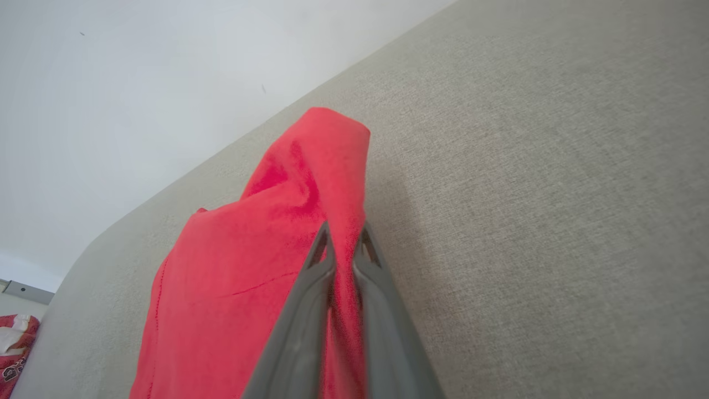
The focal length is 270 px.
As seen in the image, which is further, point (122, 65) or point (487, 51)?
point (122, 65)

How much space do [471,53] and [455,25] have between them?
7.1 cm

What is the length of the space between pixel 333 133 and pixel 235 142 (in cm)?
33.5

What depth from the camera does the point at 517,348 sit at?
4.54 inches

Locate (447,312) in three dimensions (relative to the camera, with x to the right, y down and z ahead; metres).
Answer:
(0.046, 0.046, 0.135)

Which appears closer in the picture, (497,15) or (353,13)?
(497,15)

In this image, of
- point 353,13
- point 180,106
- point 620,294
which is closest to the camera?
point 620,294

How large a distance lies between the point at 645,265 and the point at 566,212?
0.04m

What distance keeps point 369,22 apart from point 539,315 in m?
0.50

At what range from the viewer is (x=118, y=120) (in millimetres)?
546

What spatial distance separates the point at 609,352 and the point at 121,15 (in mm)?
679

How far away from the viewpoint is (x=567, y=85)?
0.17m

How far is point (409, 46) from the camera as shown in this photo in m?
0.30

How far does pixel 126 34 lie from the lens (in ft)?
1.42

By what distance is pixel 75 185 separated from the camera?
66.7 centimetres

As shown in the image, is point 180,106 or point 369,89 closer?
point 369,89

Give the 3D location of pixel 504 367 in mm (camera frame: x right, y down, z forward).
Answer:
(64, 62, 114)

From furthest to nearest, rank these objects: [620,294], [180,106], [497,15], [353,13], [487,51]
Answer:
[180,106], [353,13], [497,15], [487,51], [620,294]

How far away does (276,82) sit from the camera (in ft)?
1.67

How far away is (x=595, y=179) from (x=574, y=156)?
0.056 feet

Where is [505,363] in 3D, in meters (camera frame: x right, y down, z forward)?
(0.065, 0.061, 0.115)

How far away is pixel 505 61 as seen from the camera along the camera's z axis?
0.20 meters

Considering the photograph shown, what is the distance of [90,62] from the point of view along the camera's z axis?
1.509ft
